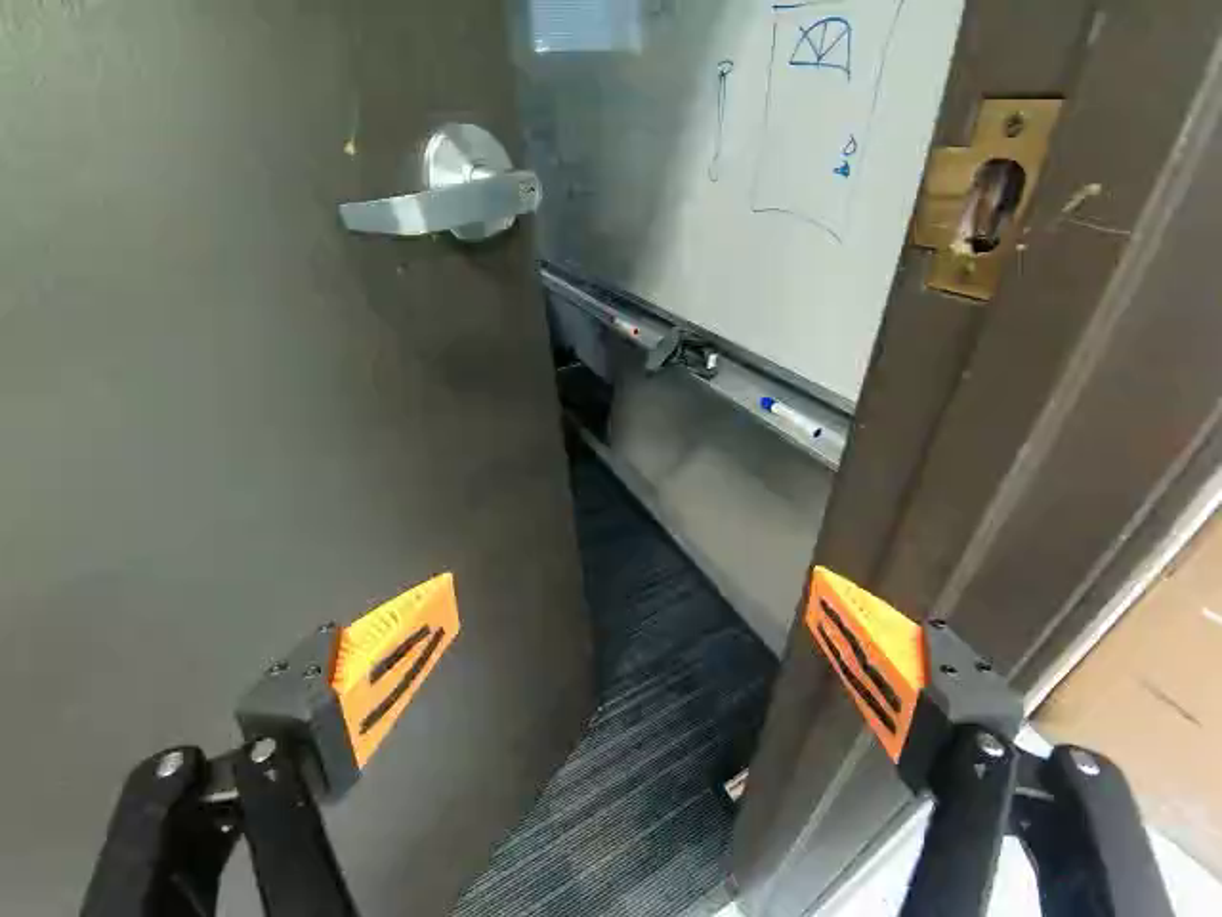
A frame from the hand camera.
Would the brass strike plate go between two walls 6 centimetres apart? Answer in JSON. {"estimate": true}
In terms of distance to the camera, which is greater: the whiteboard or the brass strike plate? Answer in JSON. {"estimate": "whiteboard"}
